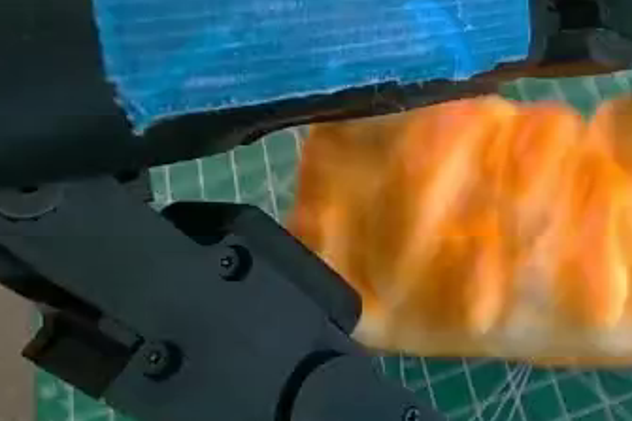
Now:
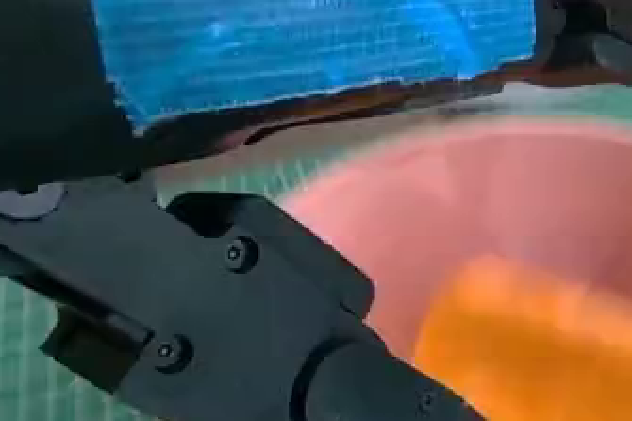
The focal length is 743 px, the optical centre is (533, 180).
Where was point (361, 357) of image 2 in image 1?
on the gripper
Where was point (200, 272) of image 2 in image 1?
on the gripper
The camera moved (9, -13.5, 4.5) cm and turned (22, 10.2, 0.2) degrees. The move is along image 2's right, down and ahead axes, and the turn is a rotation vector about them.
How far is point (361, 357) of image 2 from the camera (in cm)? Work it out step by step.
Match in image 1: it moves with the camera, so can't triangulate
Depth by eye: about 9.1 cm
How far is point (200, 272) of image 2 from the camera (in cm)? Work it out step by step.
Match in image 1: it moves with the camera, so can't triangulate
Depth by eye: about 7.8 cm
